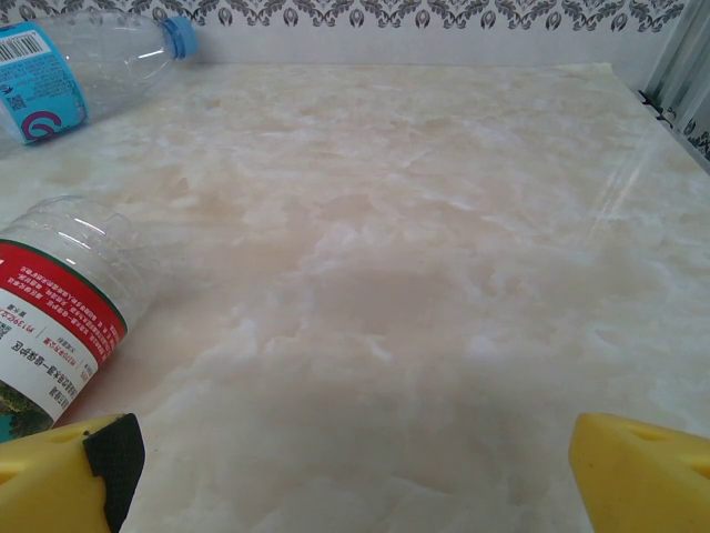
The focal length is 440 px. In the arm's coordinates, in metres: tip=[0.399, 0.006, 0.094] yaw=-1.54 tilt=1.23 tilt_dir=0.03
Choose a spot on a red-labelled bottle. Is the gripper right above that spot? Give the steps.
Red-labelled bottle: pixel (56, 322)
Spot straight below the gripper: below the image
Offset right in the image ≈ -0.106 m
Offset up in the image ≈ 0.055 m
Image right, in the arm's axes = (cos(yaw), sin(yaw)) = (cos(-1.54), sin(-1.54)) = (0.031, -1.000)
Image up, in the arm's axes = (-sin(yaw), cos(yaw)) = (1.000, 0.031)
Move = offset right · image right + offset up · image up = -0.106 · (0.031, -1.000) + 0.055 · (1.000, 0.031) = (0.052, 0.108) m
Goal = tip + move = (0.399, 0.006) + (0.052, 0.108) = (0.451, 0.114) m
Distance to move = √(0.052² + 0.108²) = 0.120 m
Lined up (within 0.02 m)? 0.120 ≥ 0.02, so no
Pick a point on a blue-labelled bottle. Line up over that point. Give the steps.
Blue-labelled bottle: pixel (67, 67)
Spot straight below the gripper: below the image
Offset right in the image ≈ -0.198 m
Offset up in the image ≈ 0.271 m
Image right, in the arm's axes = (cos(yaw), sin(yaw)) = (cos(-1.54), sin(-1.54)) = (0.031, -1.000)
Image up, in the arm's axes = (-sin(yaw), cos(yaw)) = (1.000, 0.031)
Move = offset right · image right + offset up · image up = -0.198 · (0.031, -1.000) + 0.271 · (1.000, 0.031) = (0.265, 0.206) m
Goal = tip + move = (0.399, 0.006) + (0.265, 0.206) = (0.664, 0.212) m
Distance to move = √(0.265² + 0.206²) = 0.336 m
Lined up already (within 0.02 m)? 0.336 ≥ 0.02, so no
